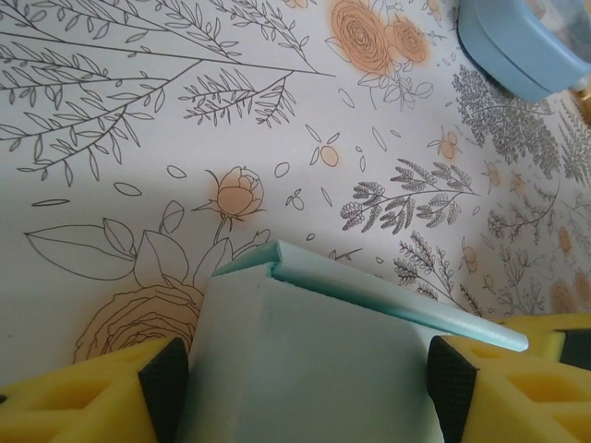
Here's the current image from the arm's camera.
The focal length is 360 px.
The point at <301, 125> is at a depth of 0.146 metres.
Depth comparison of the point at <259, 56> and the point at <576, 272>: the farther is the point at <576, 272>.
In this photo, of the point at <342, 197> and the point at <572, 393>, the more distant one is the point at <342, 197>.
